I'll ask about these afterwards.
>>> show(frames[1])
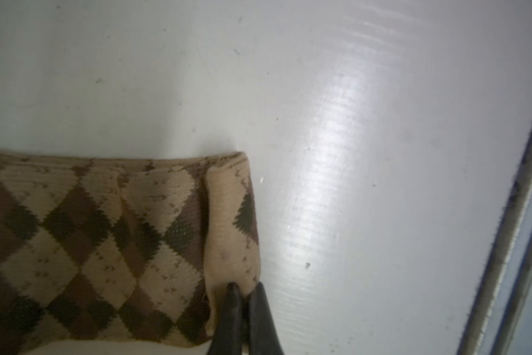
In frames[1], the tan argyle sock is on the left.
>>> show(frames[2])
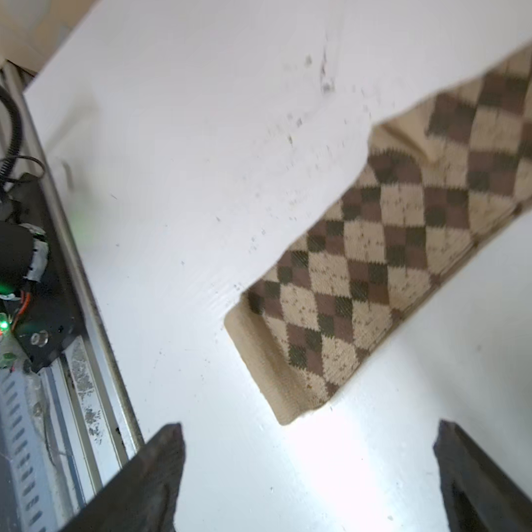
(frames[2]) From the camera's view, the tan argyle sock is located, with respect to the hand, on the right.
